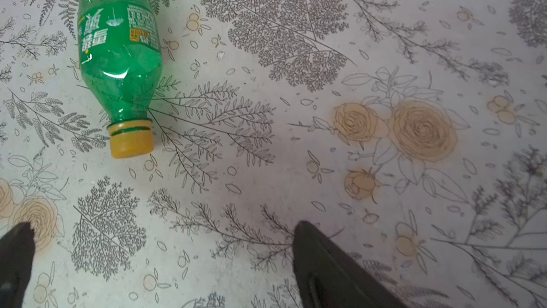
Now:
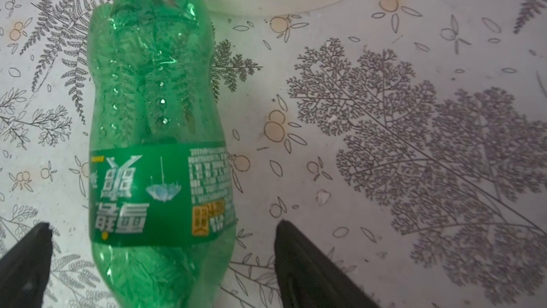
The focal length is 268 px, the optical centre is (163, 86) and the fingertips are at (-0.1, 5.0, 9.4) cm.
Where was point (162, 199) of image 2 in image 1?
[114, 25]
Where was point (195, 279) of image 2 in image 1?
[133, 60]
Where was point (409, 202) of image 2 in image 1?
[268, 49]
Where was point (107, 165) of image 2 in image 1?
[86, 19]
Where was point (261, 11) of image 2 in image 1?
out of view
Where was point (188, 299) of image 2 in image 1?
[130, 70]
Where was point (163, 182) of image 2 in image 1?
[114, 18]
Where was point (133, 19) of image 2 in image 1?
out of view
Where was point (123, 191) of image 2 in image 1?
[94, 26]
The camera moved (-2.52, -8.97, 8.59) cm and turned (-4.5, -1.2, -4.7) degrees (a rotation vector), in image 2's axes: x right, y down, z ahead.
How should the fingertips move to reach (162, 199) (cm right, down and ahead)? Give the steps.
Match in image 1: (114, 25)
Lens distortion: small, but non-square pixels can throw off triangulation
Depth ≈ 9.0 cm
Right of the camera ≈ 0.0 cm
Down from the camera ≈ 3.5 cm
From the fingertips = (right, down, depth) - fingertips = (0.0, 3.5, 9.0) - (-0.1, 5.0, 9.4) = (0.1, -1.5, -0.4) cm
Between the fingers? maybe
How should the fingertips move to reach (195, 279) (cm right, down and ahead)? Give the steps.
Match in image 1: (133, 60)
Lens distortion: small
Without the rotation = (133, 60) rotated by (4.5, 1.2, 4.7) degrees = (141, 36)
Shift in y = 36 - 279 = -243 px
Pixels from centre = 36 - 86 = -50 px
Depth = (focal length · move down - pixels from centre · move ahead) / shift = (268 · (-8.97) - (-50) · 8.59) / (-243) = (-2403.96 - (-429.5)) / (-243) = -1974.46 / (-243) = 8.1 cm
Right of the camera ≈ 1.0 cm
Down from the camera ≈ 5.5 cm
From the fingertips = (right, down, depth) - fingertips = (1.0, 5.5, 8.1) - (-0.1, 5.0, 9.4) = (1.1, 0.5, -1.3) cm
Between the fingers? yes
